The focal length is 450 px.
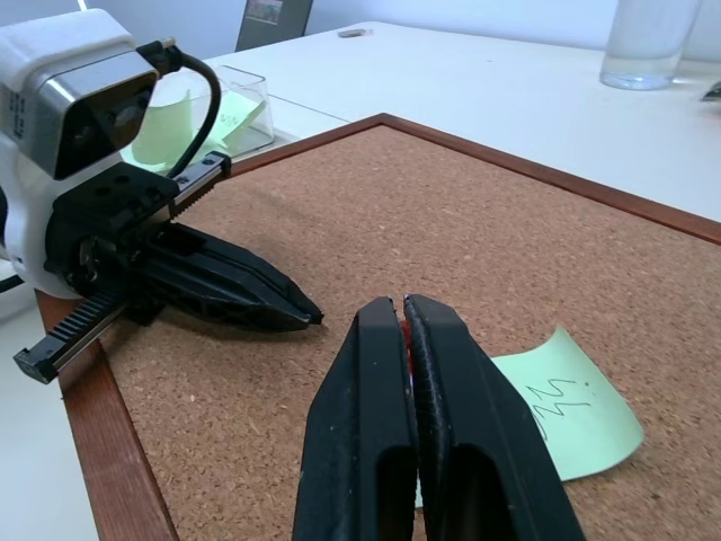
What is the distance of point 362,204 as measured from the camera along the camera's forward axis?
0.893ft

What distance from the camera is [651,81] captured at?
45.2cm

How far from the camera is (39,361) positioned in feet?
0.550

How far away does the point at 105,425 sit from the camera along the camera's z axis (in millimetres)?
157

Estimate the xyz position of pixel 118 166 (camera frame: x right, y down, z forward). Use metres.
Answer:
(-0.100, -0.045, 0.191)

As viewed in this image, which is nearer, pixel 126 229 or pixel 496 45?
pixel 126 229

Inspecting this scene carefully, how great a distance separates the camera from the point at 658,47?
43.6cm

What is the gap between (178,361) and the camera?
7.09 inches

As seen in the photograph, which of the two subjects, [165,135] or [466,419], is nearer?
[466,419]

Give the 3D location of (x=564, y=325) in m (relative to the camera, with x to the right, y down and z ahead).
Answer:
(0.087, 0.022, 0.179)

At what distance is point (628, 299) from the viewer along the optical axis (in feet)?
0.618

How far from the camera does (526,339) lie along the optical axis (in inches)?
6.86

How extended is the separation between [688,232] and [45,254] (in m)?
0.307

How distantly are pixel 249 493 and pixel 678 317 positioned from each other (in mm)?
177

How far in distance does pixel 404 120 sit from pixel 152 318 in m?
0.275

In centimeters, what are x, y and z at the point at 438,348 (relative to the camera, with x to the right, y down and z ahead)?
(1.5, 1.3, 7.5)

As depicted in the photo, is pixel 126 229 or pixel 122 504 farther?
pixel 126 229

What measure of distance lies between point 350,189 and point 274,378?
15.5cm

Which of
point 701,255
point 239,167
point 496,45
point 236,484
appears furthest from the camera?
point 496,45

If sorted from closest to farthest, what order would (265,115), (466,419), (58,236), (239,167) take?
(466,419) < (58,236) < (239,167) < (265,115)

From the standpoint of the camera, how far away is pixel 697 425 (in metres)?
0.139

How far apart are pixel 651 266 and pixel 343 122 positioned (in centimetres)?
30.2

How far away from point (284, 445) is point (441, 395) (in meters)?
0.095
